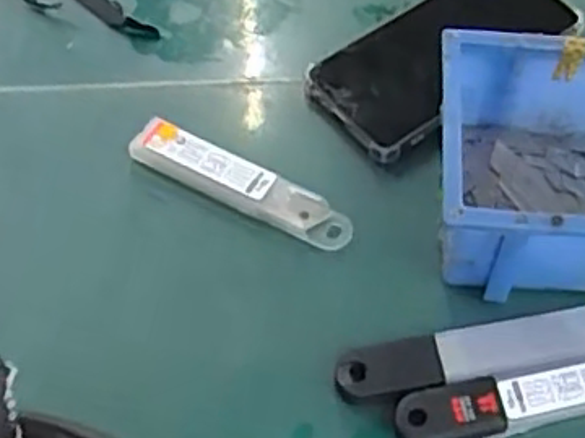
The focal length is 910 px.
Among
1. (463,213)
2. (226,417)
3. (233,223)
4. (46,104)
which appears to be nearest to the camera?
(463,213)

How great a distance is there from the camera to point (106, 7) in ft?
1.849

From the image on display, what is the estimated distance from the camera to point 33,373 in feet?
1.569

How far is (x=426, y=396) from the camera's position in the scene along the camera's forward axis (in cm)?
41.8

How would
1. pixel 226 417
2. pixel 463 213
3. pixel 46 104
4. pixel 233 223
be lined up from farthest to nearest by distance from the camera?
pixel 46 104 > pixel 233 223 > pixel 226 417 > pixel 463 213

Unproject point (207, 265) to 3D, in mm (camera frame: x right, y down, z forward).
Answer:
(-43, 23, 479)

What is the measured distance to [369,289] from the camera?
456 millimetres

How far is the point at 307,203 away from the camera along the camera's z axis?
479 millimetres

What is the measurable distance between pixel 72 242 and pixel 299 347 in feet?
0.465

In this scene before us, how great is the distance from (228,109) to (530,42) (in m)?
0.179

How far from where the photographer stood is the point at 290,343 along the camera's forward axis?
0.448 m

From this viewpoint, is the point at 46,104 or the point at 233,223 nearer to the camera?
the point at 233,223

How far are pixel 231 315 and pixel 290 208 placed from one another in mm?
62

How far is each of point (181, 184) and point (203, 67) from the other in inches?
3.30

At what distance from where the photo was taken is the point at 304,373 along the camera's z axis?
0.439m

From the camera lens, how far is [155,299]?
481 millimetres

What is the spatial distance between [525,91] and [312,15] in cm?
15.5

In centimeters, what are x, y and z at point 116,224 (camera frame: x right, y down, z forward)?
(-9.3, 0.2, 50.0)

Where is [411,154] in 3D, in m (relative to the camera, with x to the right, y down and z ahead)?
(0.066, -0.035, 0.498)

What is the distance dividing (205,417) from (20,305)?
0.123 m

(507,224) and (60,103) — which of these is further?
(60,103)

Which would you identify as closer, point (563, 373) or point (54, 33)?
point (563, 373)

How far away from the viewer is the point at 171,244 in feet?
1.605
